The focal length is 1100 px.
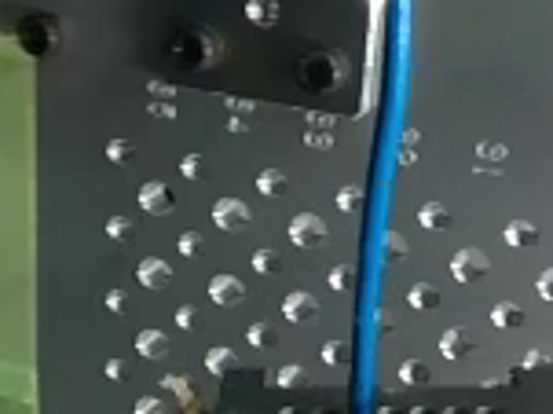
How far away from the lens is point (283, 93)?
9.72 inches

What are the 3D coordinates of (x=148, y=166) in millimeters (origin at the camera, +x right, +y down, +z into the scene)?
(-31, -10, 273)

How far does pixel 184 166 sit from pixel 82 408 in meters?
0.08

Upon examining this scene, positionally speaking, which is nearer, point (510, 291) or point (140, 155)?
point (510, 291)

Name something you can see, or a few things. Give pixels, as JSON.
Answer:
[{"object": "blue cable", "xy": [379, 196]}]

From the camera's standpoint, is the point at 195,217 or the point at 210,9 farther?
the point at 195,217

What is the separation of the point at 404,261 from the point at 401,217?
0.01 m

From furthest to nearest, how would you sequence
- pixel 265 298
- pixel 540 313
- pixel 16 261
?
pixel 16 261
pixel 265 298
pixel 540 313

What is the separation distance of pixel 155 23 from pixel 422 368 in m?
0.10

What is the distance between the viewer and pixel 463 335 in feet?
0.84

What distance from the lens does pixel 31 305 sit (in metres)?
0.30

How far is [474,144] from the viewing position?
9.38 inches

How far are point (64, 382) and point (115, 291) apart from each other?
0.113 ft

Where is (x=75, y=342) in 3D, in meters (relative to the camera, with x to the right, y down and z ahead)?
(-0.053, 0.036, 0.297)

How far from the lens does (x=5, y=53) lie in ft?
0.91

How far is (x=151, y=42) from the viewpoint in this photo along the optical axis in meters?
0.26

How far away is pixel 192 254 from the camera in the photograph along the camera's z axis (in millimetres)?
276

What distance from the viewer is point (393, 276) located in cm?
25.5
